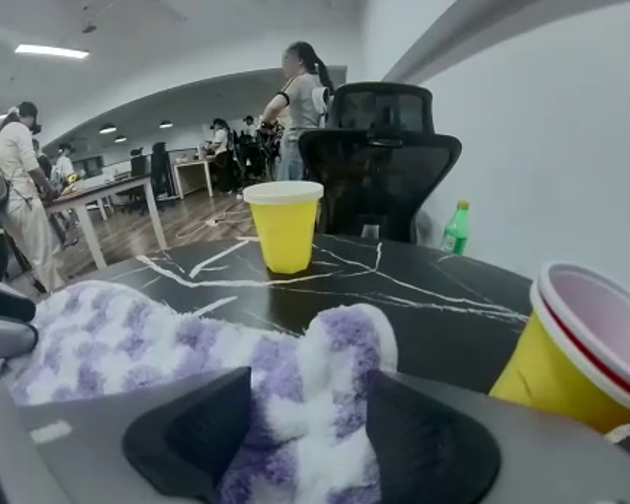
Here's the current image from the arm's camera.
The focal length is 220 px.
**Question:** Camera-wise, the point at column 309, row 464 or the black office chair @ column 382, row 160, which is closer?
**Answer:** point at column 309, row 464

**Question:** Find which of the point at column 363, row 427 and the green bottle @ column 456, row 231 lies farther from the camera.
**Answer:** green bottle @ column 456, row 231

**Question:** The point at column 363, row 427 and the point at column 269, row 414: distance? Use centimetres. Number only.
**Answer:** 4.8

**Question:** Along the viewing direction, how far away is the point at column 487, row 175? Use centimetres. Number only.
**Answer:** 75.3

**Question:** Need to know the nearer one: the point at column 314, row 105 or the towel @ column 308, row 392.
**Answer:** towel @ column 308, row 392

**Question:** Let me check the distance from the black office chair @ column 382, row 160 to the green bottle @ column 456, row 231. Use centimetres. Number only.
**Answer:** 30.7

**Question:** distance camera the point at column 121, row 330
Use centimetres. Number only.
**Answer:** 12.9

**Question:** Can you tell if the point at column 286, row 67 is closer to the camera than the point at column 269, row 414? Yes or no?
**Answer:** No

